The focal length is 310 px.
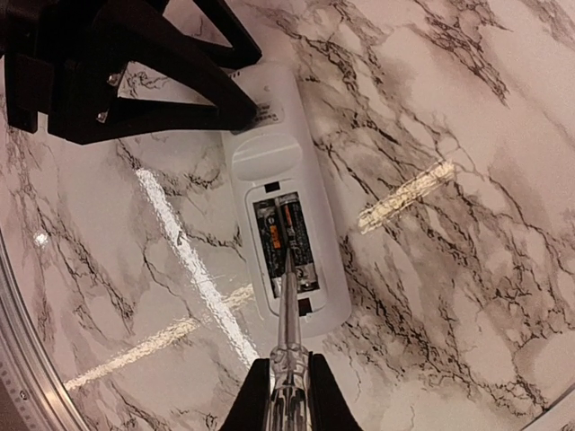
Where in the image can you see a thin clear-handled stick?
[287, 296]

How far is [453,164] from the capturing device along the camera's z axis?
0.144 metres

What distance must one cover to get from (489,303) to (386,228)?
0.074m

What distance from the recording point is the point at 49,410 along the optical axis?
0.641 feet

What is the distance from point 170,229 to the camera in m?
0.172

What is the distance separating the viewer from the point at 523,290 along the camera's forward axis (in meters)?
0.133

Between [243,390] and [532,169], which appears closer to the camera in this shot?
[243,390]

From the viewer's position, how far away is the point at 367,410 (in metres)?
0.147

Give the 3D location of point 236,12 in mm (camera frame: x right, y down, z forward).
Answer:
(-28, -130, 170)

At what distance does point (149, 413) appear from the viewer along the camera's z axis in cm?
17.3

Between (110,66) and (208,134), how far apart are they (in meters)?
0.087

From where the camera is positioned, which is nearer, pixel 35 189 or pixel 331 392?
pixel 331 392

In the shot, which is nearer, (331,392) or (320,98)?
(331,392)

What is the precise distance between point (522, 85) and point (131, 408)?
0.336 meters

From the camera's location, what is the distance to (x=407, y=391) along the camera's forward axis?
0.470 ft

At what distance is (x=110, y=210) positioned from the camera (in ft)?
0.595

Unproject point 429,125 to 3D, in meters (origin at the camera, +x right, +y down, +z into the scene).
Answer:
(0.079, -0.047, 0.147)
